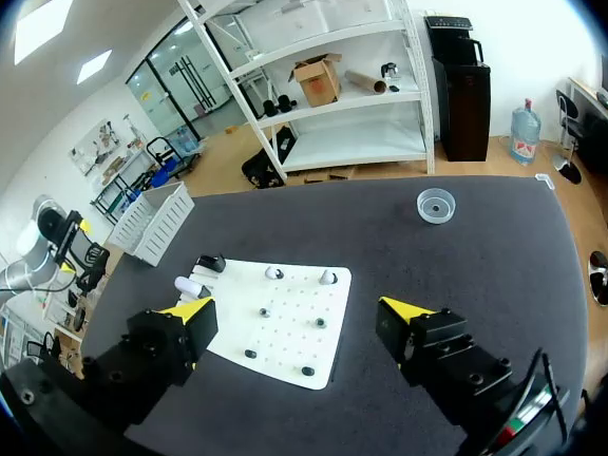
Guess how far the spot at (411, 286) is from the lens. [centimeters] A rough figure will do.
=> roughly 25 cm
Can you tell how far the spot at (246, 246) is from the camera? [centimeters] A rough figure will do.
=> roughly 40 cm
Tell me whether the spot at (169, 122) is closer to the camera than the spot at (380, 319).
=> no
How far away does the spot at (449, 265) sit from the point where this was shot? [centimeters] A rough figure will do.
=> roughly 24 cm
